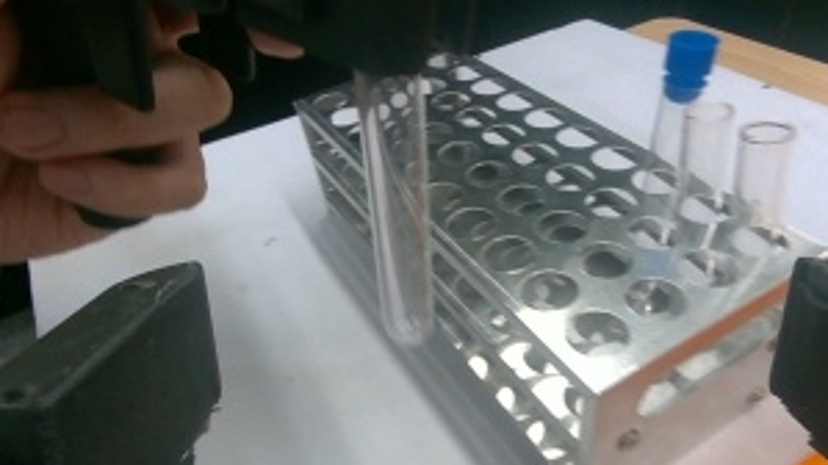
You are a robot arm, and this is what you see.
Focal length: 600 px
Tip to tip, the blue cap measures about 22 millimetres.
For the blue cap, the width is 15 millimetres.
